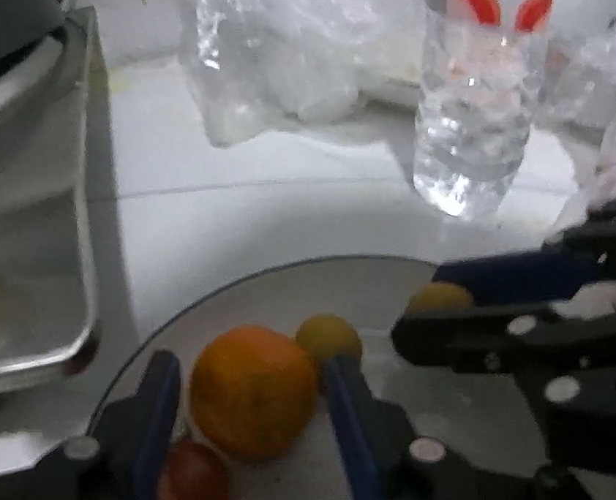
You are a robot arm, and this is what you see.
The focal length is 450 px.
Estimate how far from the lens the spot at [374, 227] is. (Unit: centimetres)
24.0 cm.
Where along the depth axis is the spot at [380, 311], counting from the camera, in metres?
0.170 m.
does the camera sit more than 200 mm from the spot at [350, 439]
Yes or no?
No.
